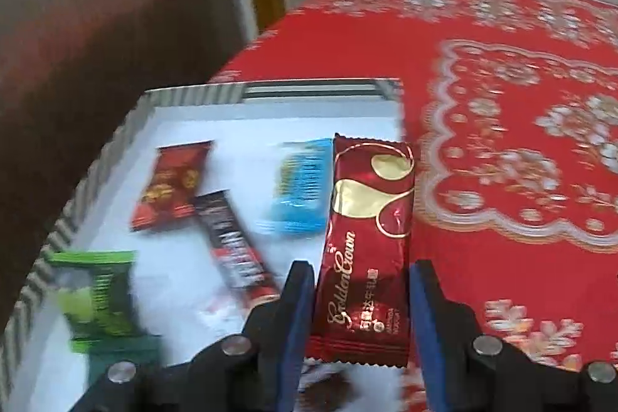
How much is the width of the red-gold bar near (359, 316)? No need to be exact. That'd be about 27 mm.
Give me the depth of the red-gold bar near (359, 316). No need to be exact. I'd say 113 mm.
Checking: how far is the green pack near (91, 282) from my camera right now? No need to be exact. Looks like 164 mm.
